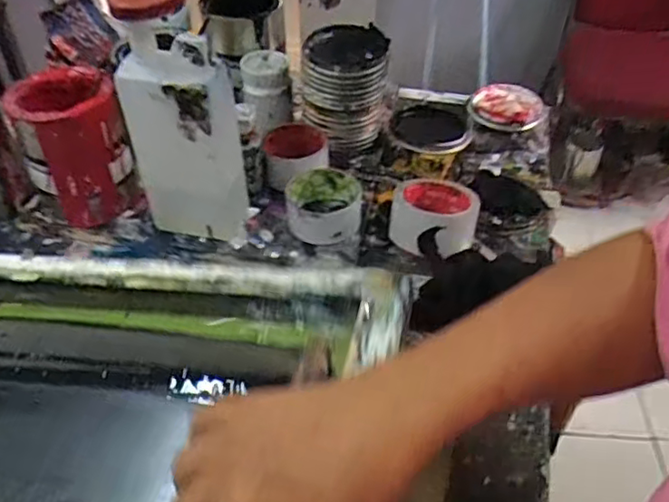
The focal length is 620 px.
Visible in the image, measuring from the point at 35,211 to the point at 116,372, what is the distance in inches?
12.14

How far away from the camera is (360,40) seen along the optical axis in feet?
2.568

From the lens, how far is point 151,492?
43.4 centimetres

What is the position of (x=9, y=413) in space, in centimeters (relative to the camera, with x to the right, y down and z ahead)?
(-26.4, 13.2, 50.8)

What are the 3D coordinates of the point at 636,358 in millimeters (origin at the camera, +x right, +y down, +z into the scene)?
(191, 68, 394)

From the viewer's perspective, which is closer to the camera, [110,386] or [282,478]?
[282,478]

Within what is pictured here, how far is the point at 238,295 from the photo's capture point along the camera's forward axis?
0.526m

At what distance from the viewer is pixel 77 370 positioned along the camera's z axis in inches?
21.02

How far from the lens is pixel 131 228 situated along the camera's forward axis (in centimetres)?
71.5

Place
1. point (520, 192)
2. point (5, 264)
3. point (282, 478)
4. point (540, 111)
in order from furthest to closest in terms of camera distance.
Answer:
point (540, 111) > point (520, 192) > point (5, 264) > point (282, 478)

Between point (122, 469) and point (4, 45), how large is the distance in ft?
5.926

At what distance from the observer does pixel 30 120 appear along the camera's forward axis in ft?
2.062

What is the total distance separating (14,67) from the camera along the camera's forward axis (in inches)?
76.38

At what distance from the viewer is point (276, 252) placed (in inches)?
27.09

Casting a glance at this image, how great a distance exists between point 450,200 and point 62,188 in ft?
1.417

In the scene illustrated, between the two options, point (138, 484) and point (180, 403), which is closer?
point (138, 484)

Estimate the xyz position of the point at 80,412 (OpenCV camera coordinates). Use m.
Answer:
(-0.203, 0.129, 0.498)

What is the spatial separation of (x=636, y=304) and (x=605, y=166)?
6.101ft

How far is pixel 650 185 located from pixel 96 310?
2.043 m

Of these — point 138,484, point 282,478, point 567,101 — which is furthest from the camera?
point 567,101

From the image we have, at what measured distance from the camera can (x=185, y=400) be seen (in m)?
0.488

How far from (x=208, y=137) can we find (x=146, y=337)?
0.195 metres
